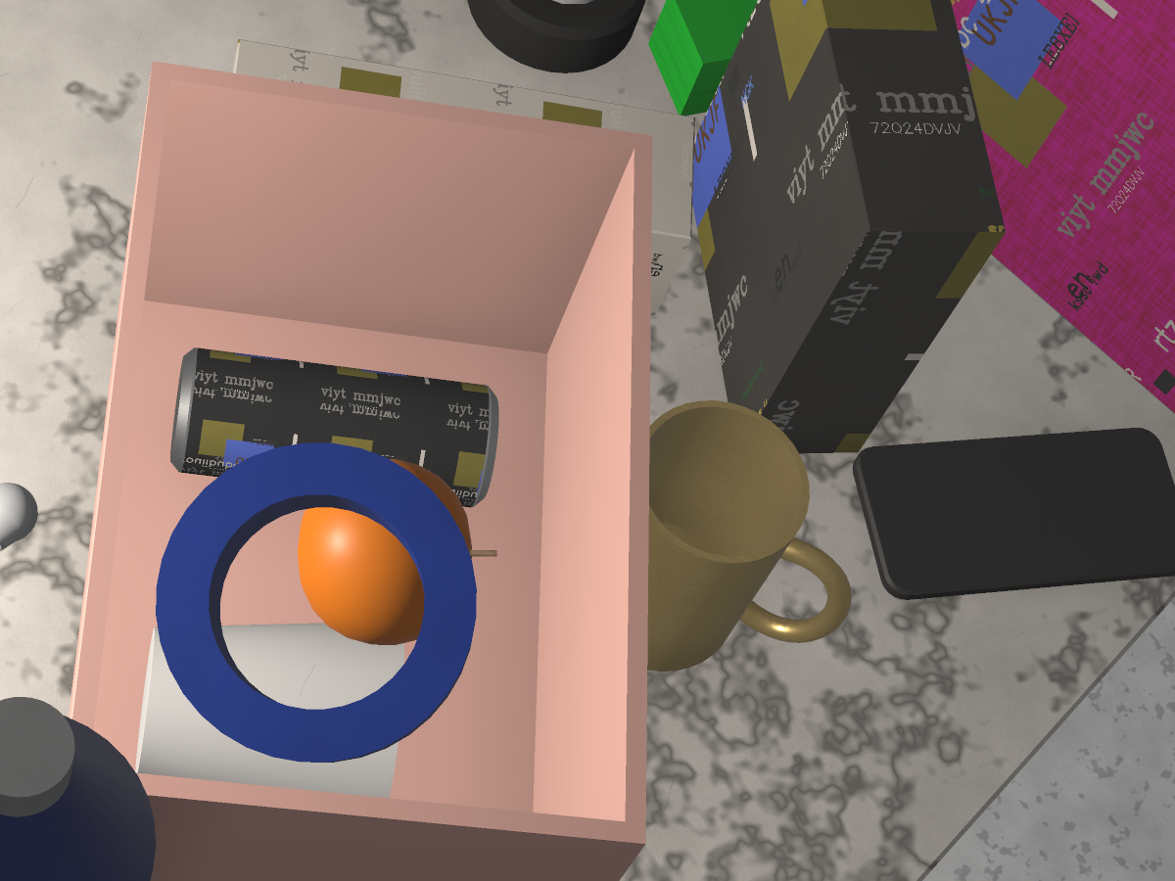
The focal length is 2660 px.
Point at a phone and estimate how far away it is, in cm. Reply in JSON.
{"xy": [1018, 512], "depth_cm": 121.8}
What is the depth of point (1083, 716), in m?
1.930
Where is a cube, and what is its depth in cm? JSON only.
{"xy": [697, 47], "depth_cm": 125.7}
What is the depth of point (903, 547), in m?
1.195
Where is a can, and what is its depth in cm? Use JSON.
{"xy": [331, 408], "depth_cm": 110.9}
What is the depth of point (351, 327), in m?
1.191
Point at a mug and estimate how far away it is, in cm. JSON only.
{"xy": [726, 510], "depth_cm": 115.0}
